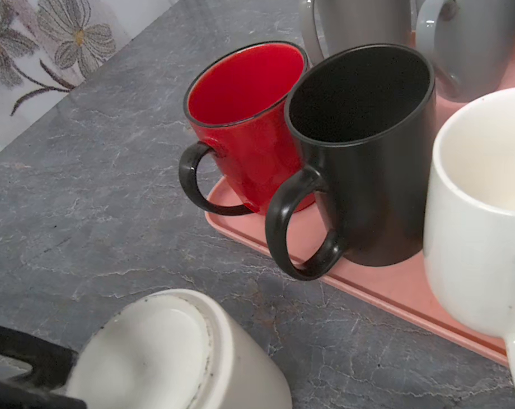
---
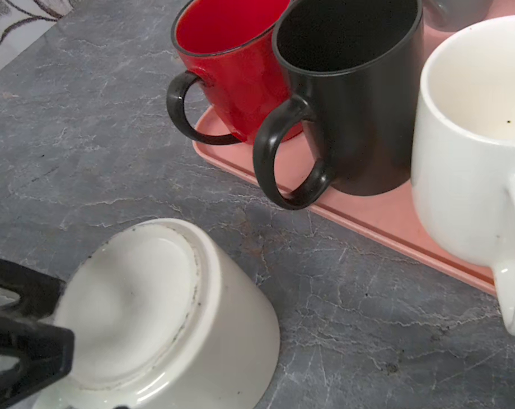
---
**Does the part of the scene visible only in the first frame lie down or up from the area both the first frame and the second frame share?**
up

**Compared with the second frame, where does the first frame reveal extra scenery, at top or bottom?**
top

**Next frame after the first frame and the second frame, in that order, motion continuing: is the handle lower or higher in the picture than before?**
higher

